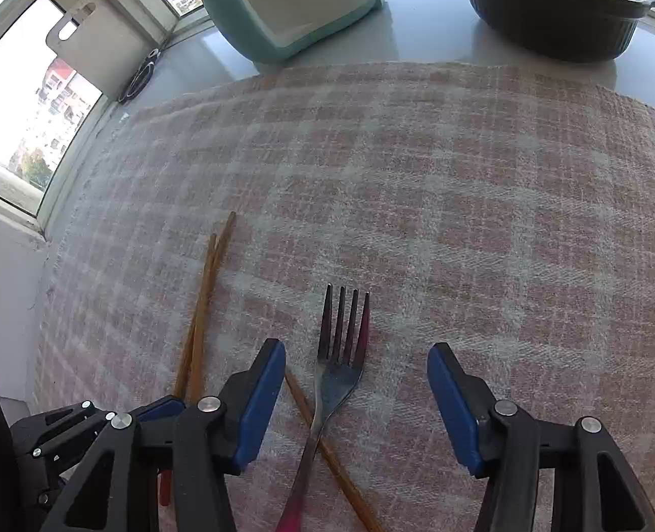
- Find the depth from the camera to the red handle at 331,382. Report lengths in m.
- 0.145 metres.
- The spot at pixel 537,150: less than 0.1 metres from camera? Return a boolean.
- False
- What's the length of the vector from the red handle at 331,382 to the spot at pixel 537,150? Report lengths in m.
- 0.170 metres.
